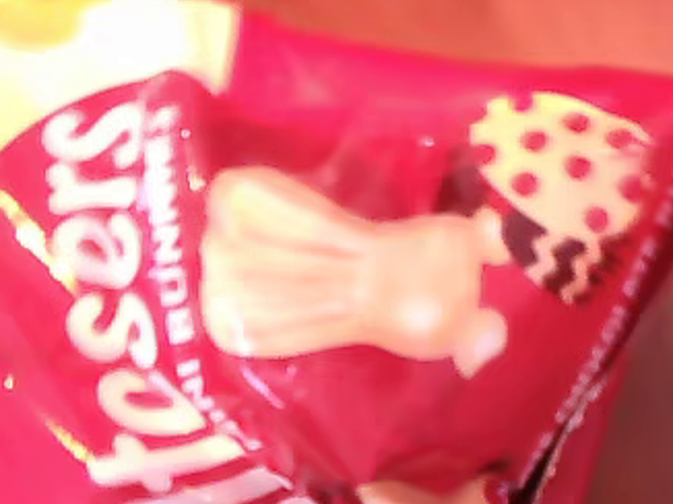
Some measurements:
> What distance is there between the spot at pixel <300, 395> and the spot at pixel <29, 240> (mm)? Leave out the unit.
41
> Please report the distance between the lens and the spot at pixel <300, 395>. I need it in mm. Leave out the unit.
104
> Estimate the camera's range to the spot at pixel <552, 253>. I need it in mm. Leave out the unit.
104
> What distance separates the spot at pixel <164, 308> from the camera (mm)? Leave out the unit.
112
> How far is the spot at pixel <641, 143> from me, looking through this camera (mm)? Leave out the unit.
109
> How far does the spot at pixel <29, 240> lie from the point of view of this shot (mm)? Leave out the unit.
120
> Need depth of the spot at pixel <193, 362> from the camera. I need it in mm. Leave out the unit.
110
